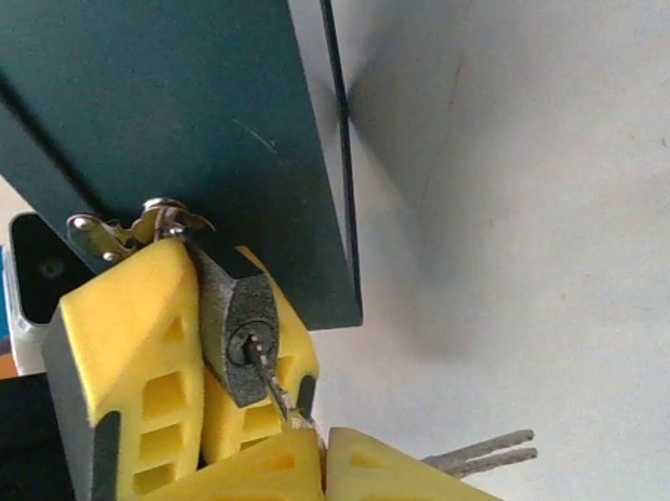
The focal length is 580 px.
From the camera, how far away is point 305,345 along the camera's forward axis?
0.139 metres

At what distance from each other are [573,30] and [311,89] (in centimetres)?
7.2

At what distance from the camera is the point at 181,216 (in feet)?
0.438

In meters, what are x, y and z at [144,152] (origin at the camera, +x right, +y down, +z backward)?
(-0.040, -0.020, -0.119)

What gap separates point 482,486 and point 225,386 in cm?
11.9

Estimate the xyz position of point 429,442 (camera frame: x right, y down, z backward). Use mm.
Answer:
(38, 77, -234)

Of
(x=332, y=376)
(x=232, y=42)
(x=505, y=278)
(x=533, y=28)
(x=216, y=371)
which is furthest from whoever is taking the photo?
(x=332, y=376)

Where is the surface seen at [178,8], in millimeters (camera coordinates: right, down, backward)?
(-25, -39, -92)

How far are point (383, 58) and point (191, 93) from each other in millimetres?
149

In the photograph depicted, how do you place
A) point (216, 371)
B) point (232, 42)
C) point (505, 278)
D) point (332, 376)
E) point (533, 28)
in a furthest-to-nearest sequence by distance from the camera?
point (332, 376) → point (505, 278) → point (533, 28) → point (216, 371) → point (232, 42)

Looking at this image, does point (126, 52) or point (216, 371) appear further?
point (216, 371)

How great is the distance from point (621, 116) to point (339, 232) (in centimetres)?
7.0

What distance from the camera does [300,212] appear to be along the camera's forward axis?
0.456ft

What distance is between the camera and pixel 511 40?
0.162 m

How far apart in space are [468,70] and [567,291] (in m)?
0.076

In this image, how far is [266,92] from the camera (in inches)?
4.25

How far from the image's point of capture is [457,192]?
19.7cm

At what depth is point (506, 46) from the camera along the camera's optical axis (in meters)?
0.165

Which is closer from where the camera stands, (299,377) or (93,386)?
(93,386)

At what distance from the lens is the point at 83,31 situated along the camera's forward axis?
95mm

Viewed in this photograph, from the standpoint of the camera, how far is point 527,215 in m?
0.164

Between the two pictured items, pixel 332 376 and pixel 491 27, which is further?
pixel 332 376

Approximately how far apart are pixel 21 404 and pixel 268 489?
12.5 centimetres
